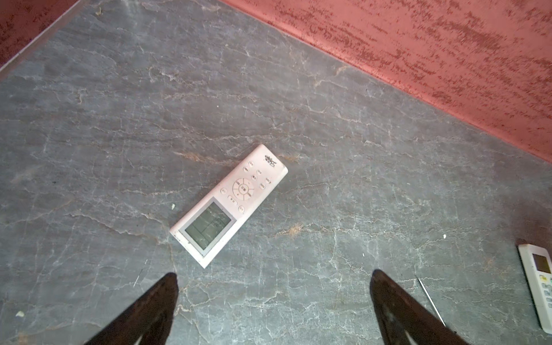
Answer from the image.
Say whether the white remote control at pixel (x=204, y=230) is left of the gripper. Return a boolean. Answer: True
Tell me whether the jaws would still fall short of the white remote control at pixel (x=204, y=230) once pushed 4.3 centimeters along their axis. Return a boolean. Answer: True
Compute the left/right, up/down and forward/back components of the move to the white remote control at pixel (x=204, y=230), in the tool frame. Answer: Left by 7.6 centimeters, down by 6.5 centimeters and forward by 10.6 centimeters
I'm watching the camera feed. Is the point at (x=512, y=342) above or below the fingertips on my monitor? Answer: Below
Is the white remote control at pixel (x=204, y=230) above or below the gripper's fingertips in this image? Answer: Above
